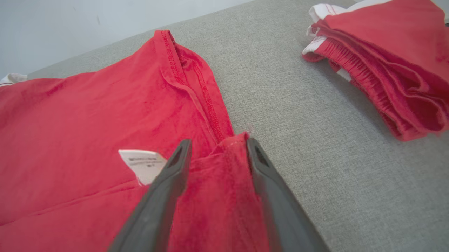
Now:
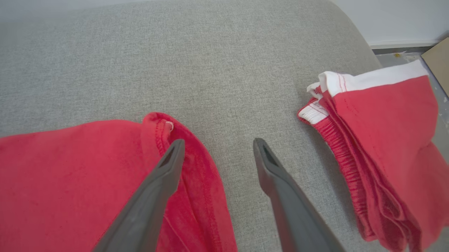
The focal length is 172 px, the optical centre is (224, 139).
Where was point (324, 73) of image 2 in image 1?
[313, 7]
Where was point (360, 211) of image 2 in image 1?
[384, 107]
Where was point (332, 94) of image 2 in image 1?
[323, 18]
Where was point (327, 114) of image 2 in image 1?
[325, 38]
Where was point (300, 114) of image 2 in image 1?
[303, 51]
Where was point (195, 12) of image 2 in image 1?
[207, 17]
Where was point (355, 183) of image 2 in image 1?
[367, 79]
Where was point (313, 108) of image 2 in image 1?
[313, 42]
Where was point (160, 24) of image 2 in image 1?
[181, 29]
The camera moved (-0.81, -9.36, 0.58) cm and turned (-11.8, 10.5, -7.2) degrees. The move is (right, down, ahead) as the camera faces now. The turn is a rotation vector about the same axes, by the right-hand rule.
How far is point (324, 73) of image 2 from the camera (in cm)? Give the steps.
Same point in image 1: (313, 7)
Lens distortion: too large to triangulate
Depth: about 14.0 cm
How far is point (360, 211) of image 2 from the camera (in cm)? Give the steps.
Same point in image 1: (384, 107)
Lens distortion: too large to triangulate
Depth: about 13.1 cm
